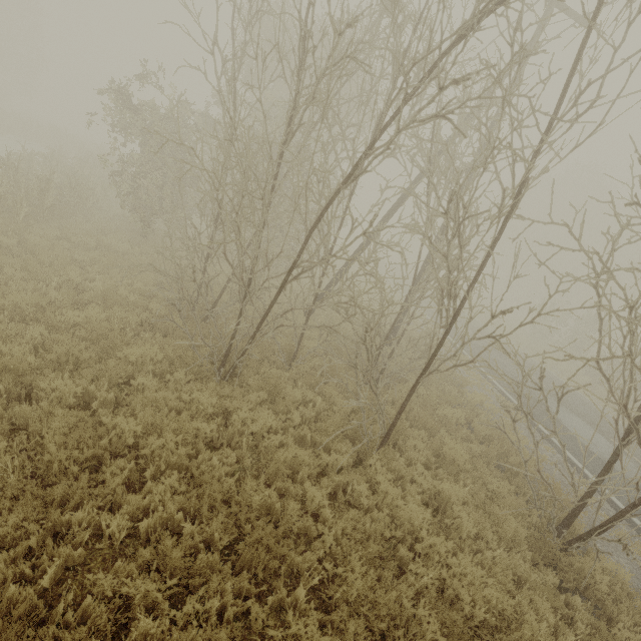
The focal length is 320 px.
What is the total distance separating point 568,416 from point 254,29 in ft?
77.2

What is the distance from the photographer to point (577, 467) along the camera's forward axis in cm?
943

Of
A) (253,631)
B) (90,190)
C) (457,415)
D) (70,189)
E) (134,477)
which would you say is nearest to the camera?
(253,631)

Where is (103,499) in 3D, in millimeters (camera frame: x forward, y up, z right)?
(4059, -2264, -2746)

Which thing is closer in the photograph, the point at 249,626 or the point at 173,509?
the point at 249,626

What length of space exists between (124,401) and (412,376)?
842 centimetres

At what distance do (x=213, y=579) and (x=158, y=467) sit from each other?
1.76 metres

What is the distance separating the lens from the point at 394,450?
23.4 feet

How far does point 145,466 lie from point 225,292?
7728 mm

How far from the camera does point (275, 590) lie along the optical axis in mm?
3979

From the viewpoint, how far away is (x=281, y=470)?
5.33 metres

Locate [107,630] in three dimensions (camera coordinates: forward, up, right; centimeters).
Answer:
(301, -291, -200)

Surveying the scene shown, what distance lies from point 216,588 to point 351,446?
3570 mm

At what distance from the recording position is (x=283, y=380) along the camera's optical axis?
26.0 feet

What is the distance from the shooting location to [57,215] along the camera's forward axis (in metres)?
12.7

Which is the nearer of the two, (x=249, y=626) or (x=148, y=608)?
(x=148, y=608)

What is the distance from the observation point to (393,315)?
17.6 meters

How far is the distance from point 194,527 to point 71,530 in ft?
4.44

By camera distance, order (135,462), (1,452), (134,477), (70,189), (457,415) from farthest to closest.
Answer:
(70,189)
(457,415)
(135,462)
(134,477)
(1,452)

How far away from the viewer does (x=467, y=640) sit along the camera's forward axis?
3.94m

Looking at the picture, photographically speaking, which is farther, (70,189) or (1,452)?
(70,189)
